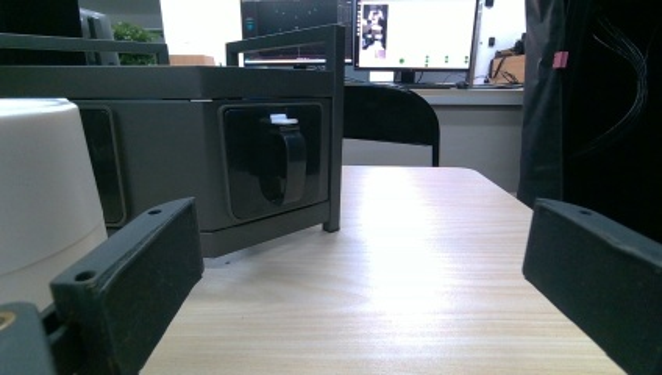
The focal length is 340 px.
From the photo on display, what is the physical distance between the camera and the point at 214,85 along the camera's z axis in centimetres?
19.6

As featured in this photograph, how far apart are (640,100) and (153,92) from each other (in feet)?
4.624

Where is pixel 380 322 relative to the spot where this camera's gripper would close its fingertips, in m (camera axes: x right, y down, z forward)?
(0.018, 0.066, 0.069)

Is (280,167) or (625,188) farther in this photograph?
(625,188)

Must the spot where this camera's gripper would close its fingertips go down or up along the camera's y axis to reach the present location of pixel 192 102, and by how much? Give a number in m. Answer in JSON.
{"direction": "up", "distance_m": 0.055}

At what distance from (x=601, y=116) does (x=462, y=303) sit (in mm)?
1318

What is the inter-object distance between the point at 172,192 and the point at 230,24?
4.214 meters

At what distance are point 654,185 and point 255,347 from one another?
1.432 m

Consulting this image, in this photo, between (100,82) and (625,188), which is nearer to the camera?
(100,82)

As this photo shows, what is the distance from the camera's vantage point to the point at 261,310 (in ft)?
0.624

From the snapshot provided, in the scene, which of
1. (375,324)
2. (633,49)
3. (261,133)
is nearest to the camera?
(375,324)

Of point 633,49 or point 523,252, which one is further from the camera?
point 633,49

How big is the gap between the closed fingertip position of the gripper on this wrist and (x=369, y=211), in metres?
0.245

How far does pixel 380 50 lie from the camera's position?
1797 mm

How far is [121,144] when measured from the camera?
211 millimetres

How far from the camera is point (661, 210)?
1.105 metres

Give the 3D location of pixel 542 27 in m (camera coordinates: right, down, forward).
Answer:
(0.762, -0.574, 1.208)

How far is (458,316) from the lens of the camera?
0.613 feet

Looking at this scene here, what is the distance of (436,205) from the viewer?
374mm

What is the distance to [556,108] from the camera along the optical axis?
3.963ft

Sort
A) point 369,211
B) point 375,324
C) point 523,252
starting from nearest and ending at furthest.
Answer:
1. point 375,324
2. point 523,252
3. point 369,211

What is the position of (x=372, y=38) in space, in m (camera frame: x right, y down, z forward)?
(0.224, -0.787, 1.787)

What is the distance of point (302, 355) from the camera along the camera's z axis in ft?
0.516

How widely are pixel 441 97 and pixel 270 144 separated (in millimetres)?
1495

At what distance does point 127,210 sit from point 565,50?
1414 mm

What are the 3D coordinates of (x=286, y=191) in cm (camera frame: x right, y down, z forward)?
(-2.7, 0.2, 21.6)

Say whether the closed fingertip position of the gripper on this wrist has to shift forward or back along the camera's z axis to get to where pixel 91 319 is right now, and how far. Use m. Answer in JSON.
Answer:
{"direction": "back", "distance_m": 0.055}
